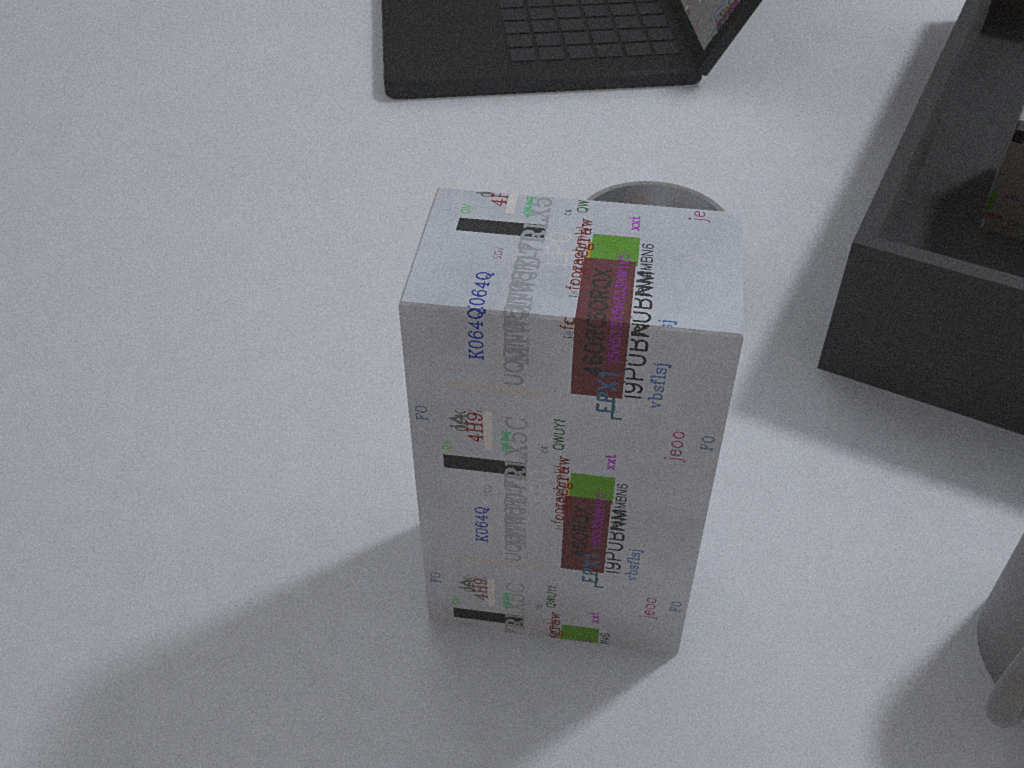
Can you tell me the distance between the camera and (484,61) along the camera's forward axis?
695mm

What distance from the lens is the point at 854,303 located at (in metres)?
0.477

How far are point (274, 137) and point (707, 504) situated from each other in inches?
16.56

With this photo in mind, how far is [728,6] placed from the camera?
677 mm

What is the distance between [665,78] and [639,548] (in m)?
0.420

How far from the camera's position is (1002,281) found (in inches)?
17.29

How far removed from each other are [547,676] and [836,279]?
27.7 cm

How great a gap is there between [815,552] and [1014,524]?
0.087 meters

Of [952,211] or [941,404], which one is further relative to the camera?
[952,211]

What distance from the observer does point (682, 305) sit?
11.66 inches

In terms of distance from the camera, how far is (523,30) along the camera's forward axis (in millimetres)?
723

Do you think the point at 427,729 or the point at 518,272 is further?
the point at 427,729

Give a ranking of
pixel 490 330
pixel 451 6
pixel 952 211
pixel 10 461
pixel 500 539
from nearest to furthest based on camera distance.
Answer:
pixel 490 330
pixel 500 539
pixel 10 461
pixel 952 211
pixel 451 6

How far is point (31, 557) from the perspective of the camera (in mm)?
433

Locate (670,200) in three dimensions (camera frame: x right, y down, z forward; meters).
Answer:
(0.084, -0.097, 0.569)

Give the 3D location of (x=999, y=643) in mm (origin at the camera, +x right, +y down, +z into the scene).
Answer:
(176, 94, 386)

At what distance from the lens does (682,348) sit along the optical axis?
0.964 ft
